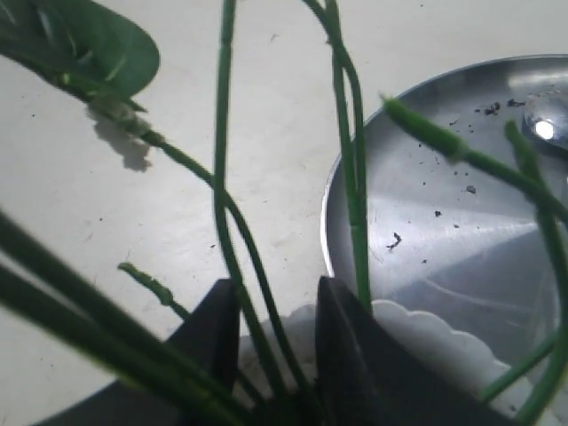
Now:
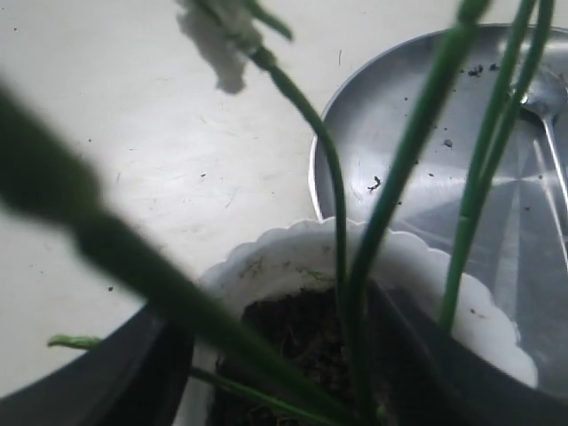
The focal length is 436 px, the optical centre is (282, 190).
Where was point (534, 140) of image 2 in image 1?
[566, 177]
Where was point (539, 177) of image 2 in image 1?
out of view
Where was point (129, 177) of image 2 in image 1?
[138, 254]
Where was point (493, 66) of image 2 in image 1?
[511, 101]
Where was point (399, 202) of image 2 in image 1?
[424, 260]
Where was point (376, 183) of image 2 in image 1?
[396, 240]
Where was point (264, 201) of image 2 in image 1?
[276, 270]
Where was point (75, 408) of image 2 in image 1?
on the gripper
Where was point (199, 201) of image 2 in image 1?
[209, 275]
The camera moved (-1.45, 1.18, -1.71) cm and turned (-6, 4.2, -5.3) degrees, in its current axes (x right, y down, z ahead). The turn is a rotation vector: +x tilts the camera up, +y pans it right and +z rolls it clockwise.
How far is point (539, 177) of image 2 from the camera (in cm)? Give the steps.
Match in image 1: out of view, so can't triangulate
Depth by eye ≈ 26.8 cm
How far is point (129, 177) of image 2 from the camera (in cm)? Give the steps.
Match in image 1: (138, 254)
Lens distortion: small
With the camera's turn undone = (138, 254) rotated by (6, -4.2, 5.3) degrees = (100, 194)
Disparity in x = 100 − 129 = -29 px
Pixels from centre = 100 − 282 = -182 px
Depth = (focal length × move right − pixels from centre × move ahead) ÷ disparity = (436 × (-1.45) − (-182) × (-1.71)) ÷ (-29) = (-632.2 − 311.22) ÷ (-29) = -943.42 ÷ (-29) = 32.5 cm
